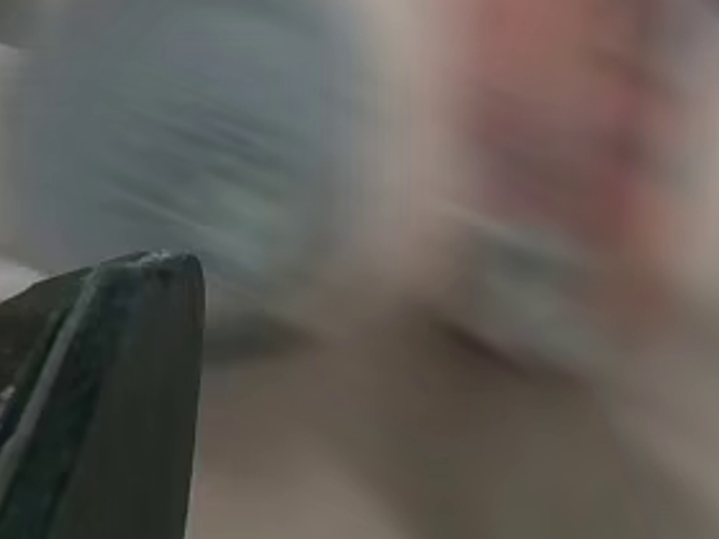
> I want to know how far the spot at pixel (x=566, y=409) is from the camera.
Roughly 28.1 centimeters.
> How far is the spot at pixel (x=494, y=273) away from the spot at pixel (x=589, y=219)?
That's roughly 3.3 centimeters.
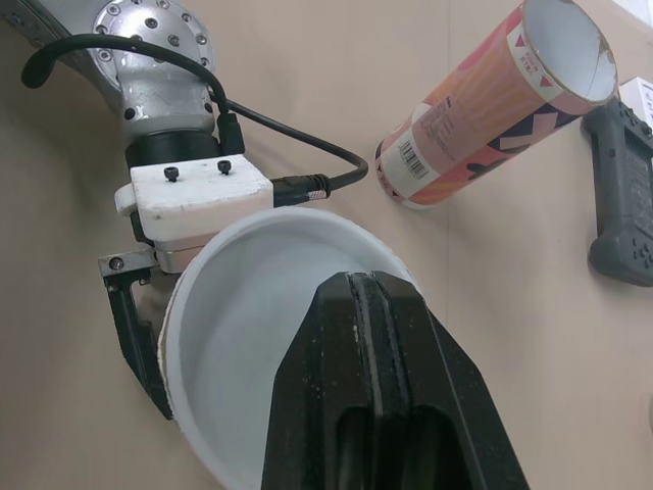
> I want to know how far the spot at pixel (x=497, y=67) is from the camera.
Roughly 20.7 centimeters.
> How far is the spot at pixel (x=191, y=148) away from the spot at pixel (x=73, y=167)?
That's roughly 8.5 centimeters.
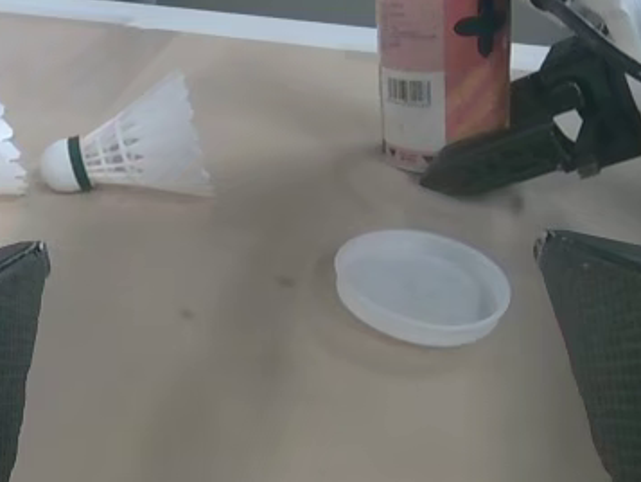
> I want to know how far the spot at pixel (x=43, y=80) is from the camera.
Roughly 45.7 centimeters.
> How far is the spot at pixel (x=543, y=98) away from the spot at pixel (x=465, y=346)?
That's roughly 14.2 centimeters.
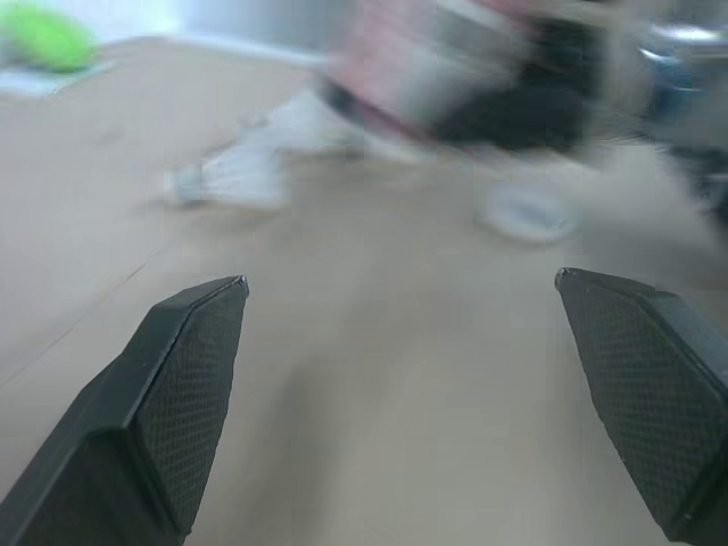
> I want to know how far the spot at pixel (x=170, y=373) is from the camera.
Roughly 6.3 centimeters.
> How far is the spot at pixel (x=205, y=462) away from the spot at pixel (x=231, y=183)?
That's roughly 25.9 centimeters.
